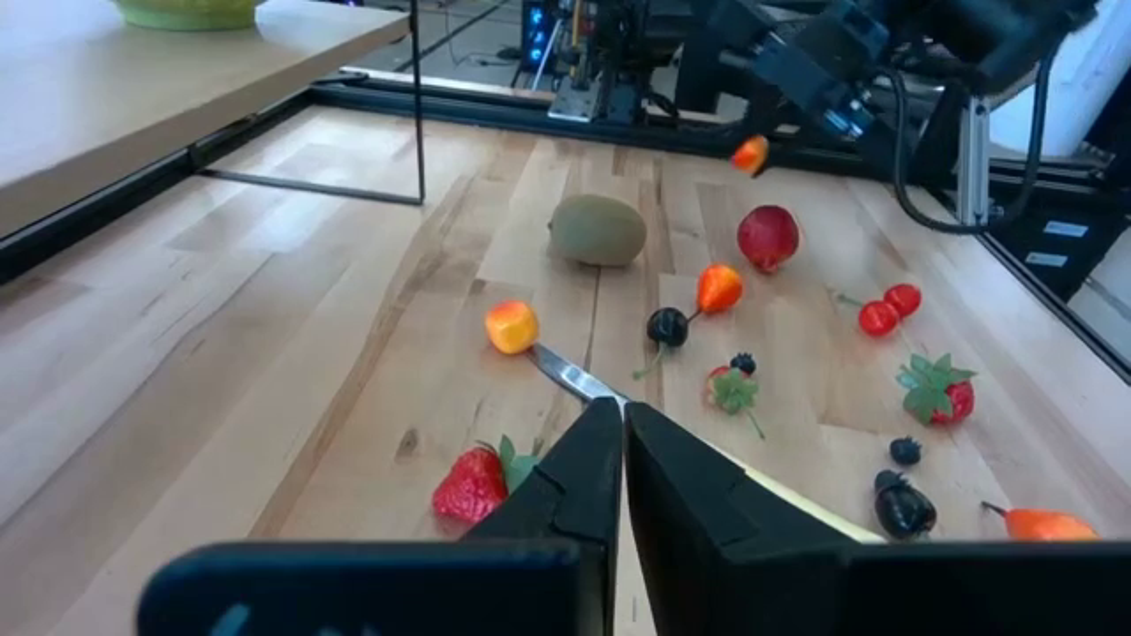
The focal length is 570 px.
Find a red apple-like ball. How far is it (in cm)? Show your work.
Location: (767, 228)
Endpoints: (746, 255), (791, 215)
Size in the image = √((791 − 746)² + (255 − 215)²) = 60 px
Actual size ≈ 4.5 cm
Depth = focal length × actual size / size in the image = 570 × 4.5 / 60 = 42.8 cm
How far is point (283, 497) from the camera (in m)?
0.248
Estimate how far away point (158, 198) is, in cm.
45.1
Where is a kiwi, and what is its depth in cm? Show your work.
Location: (598, 232)
Endpoints: (551, 219), (644, 242)
Size in the image = √((644 − 551)² + (242 − 219)²) = 96 px
Actual size ≈ 7.1 cm
Depth = focal length × actual size / size in the image = 570 × 7.1 / 96 = 42.2 cm
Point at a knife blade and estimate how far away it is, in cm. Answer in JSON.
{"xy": [568, 373], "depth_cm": 32.8}
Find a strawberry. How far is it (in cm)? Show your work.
Location: (937, 382)
Endpoints: (935, 363), (935, 423)
Size in the image = 423 − 363 = 60 px
Actual size ≈ 3.4 cm
Depth = focal length × actual size / size in the image = 570 × 3.4 / 60 = 32.3 cm
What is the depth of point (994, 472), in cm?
30.3
